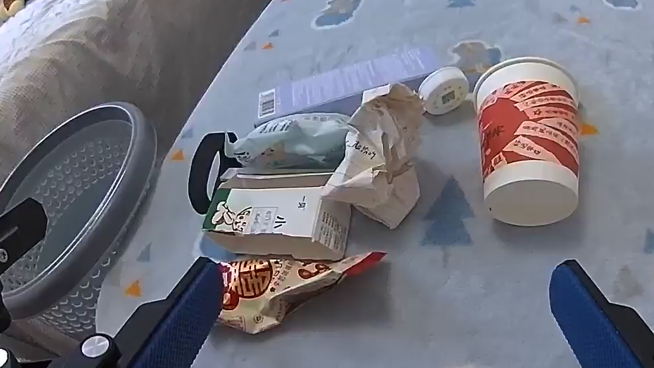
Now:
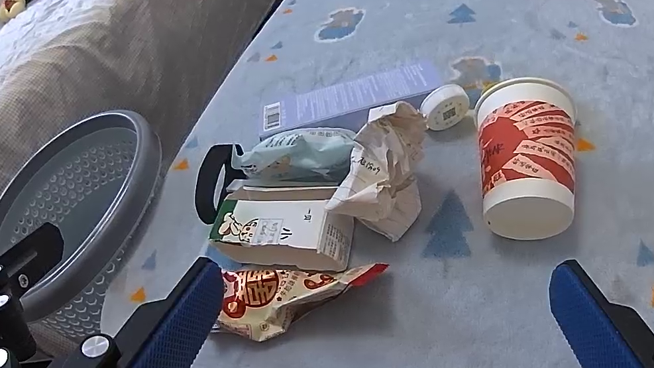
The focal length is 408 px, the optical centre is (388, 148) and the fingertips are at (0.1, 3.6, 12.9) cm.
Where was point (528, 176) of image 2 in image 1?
[529, 159]
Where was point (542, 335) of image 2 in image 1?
[545, 327]
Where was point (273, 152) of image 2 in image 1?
[266, 139]
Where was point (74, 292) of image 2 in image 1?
[70, 286]
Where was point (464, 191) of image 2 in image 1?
[464, 177]
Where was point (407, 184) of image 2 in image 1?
[405, 170]
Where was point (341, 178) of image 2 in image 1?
[336, 164]
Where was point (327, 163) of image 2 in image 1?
[321, 149]
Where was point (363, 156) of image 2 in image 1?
[358, 141]
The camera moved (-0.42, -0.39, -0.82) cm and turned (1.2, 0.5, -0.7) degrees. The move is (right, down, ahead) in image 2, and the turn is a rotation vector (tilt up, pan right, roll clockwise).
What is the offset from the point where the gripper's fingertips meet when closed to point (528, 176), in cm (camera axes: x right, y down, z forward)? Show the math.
Match in image 1: (529, 159)
Lens distortion: small
With the camera's turn undone = (529, 159) rotated by (-1.2, -0.5, 0.7) degrees = (525, 169)
Shift in y = 169 - 176 = -7 px, too small to triangulate
Depth by eye: about 21.0 cm
Right of the camera: about 7.5 cm
Down from the camera: about 1.5 cm
Offset = (right, down, depth) - fingertips = (7.5, 1.5, 21.0) - (0.1, 3.6, 12.9) = (7.4, -2.1, 8.1) cm
Between the fingers? no
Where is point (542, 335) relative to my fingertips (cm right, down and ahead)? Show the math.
Match in image 1: (545, 327)
Lens distortion: too large to triangulate
Depth by eye: about 19.5 cm
Right of the camera: about 8.4 cm
Down from the camera: about 10.2 cm
Offset = (right, down, depth) - fingertips = (8.4, 10.2, 19.5) - (0.1, 3.6, 12.9) = (8.3, 6.6, 6.6) cm
Between the fingers? no
